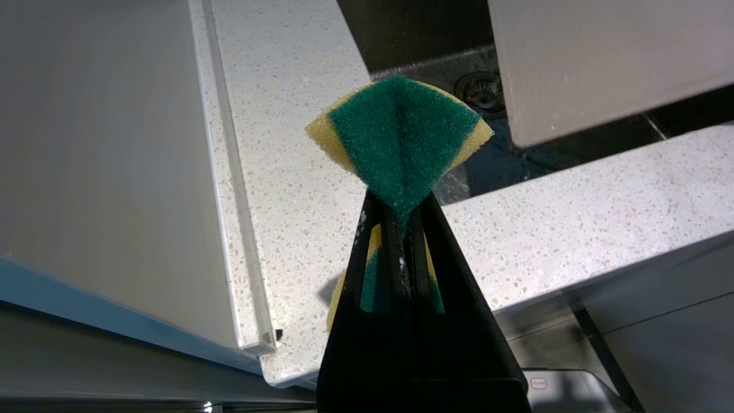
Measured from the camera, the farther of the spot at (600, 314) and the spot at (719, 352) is the spot at (600, 314).
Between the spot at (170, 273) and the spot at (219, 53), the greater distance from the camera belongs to the spot at (219, 53).
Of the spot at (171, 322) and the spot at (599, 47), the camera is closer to the spot at (171, 322).
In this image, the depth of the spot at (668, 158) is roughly 38 centimetres.
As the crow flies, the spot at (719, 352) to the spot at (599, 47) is 63 centimetres.
